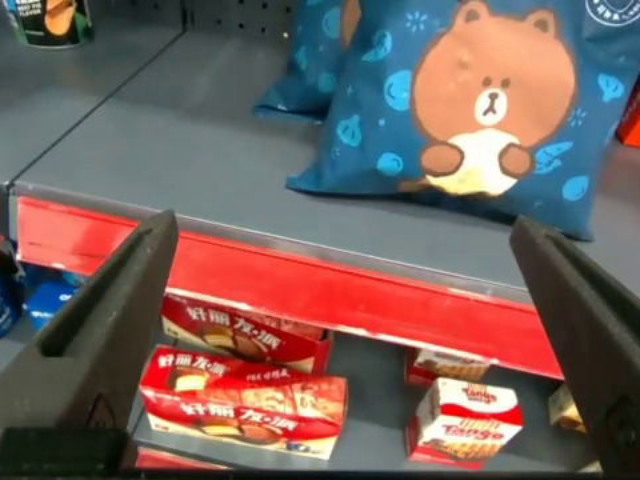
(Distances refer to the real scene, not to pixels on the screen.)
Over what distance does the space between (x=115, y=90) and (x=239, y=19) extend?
0.169 meters

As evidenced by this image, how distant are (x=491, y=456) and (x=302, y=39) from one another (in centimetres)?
53.2

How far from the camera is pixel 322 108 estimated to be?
0.364 metres

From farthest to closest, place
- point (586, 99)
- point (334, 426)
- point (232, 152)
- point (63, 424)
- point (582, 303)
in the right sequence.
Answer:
1. point (334, 426)
2. point (232, 152)
3. point (586, 99)
4. point (582, 303)
5. point (63, 424)

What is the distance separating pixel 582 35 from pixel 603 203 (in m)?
0.151

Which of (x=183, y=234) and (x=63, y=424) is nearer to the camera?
(x=63, y=424)

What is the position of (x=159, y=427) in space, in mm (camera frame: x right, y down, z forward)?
(-207, 241, 561)

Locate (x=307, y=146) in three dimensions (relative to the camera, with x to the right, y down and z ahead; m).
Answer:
(-0.010, -0.074, 0.345)

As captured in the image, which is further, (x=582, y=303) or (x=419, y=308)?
(x=419, y=308)

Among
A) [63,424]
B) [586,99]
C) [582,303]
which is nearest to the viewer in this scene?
[63,424]

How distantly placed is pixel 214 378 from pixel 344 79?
387 millimetres

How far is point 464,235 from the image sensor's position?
28.7cm

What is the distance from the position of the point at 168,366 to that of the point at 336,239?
349 millimetres

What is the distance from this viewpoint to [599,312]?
0.087m

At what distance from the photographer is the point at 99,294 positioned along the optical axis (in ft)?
0.292

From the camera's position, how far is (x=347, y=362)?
669 millimetres

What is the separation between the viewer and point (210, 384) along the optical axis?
0.512m

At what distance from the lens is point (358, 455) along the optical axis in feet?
1.915

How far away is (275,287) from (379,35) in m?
0.156

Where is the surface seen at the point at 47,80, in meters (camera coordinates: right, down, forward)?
(-0.229, -0.134, 0.364)

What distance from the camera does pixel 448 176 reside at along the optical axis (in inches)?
10.14

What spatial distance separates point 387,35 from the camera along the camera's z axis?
0.781ft

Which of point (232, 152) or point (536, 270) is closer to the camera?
point (536, 270)
